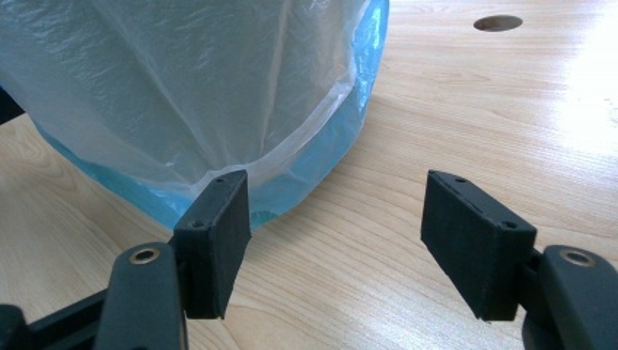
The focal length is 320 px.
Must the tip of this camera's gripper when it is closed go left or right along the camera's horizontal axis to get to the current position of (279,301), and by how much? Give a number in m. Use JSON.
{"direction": "left", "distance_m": 0.025}

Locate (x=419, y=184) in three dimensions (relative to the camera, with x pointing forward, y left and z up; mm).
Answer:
(212, -74, -7)

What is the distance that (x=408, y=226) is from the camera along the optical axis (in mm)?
189

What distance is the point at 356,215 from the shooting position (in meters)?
0.205

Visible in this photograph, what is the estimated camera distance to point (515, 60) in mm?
297

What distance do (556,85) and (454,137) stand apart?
0.105m

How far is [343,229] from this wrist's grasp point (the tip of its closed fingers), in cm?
9.2

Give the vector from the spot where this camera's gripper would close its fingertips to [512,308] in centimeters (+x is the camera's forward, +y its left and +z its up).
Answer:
(-3.9, -3.9, -2.5)

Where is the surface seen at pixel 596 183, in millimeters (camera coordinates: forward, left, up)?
(182, -167, -5)

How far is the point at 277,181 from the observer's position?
0.186m

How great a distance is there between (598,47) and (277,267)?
0.340 meters

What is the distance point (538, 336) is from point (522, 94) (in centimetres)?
25.3

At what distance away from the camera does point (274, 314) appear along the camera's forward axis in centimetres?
16.8

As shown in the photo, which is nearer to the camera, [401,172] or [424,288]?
[424,288]

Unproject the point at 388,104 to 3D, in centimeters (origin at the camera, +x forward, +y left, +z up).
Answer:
(28.9, -7.3, 6.4)

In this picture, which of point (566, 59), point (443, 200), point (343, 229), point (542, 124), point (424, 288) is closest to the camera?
point (443, 200)

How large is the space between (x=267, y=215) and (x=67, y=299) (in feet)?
0.470

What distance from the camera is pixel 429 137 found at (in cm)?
24.3

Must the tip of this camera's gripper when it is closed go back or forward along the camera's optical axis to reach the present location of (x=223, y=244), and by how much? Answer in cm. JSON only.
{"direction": "back", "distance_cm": 3.5}

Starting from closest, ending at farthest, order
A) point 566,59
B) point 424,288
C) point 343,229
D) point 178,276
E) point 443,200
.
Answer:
point 178,276 < point 443,200 < point 424,288 < point 343,229 < point 566,59

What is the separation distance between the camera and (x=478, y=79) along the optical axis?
0.287 m

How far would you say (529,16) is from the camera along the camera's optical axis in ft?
1.178

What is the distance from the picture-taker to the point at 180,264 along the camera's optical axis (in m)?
0.070

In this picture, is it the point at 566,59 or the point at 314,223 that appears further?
the point at 566,59

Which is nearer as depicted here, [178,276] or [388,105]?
[178,276]

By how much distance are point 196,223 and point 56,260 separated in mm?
234

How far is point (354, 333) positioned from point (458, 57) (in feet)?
0.963
